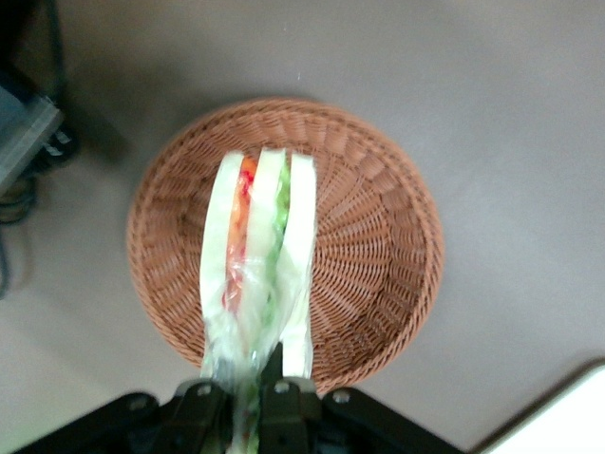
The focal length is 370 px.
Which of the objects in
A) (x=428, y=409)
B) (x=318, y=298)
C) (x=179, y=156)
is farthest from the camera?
(x=428, y=409)

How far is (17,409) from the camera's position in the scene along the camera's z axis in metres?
0.48

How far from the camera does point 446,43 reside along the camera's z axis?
1.088 ft

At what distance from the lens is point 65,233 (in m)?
0.41

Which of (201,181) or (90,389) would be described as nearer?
(201,181)

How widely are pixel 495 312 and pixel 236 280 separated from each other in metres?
0.36

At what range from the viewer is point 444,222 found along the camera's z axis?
14.85 inches

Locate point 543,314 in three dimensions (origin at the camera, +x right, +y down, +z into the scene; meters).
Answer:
(0.266, 0.097, 0.401)

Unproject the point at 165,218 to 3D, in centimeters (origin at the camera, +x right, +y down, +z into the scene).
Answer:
(-13.4, -0.8, 36.0)

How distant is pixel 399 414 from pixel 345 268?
279 millimetres

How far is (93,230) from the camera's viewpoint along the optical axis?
40.2 centimetres

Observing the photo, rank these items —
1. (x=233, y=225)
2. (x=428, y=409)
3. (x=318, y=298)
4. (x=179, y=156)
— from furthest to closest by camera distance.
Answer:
1. (x=428, y=409)
2. (x=318, y=298)
3. (x=179, y=156)
4. (x=233, y=225)

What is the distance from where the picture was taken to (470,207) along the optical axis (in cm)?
37.1

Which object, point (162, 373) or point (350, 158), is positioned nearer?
point (350, 158)

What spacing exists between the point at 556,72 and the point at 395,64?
14.5 centimetres

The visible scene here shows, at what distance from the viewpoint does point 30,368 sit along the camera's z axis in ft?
1.51

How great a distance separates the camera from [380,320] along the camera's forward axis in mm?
381

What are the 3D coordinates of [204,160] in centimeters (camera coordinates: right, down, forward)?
(-9.1, -6.1, 34.3)

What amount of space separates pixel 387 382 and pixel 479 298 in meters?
0.14

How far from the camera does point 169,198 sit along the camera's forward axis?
349 millimetres

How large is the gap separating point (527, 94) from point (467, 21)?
0.286 ft

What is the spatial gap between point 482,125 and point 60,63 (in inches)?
16.08

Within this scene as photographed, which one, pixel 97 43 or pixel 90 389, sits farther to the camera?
pixel 90 389
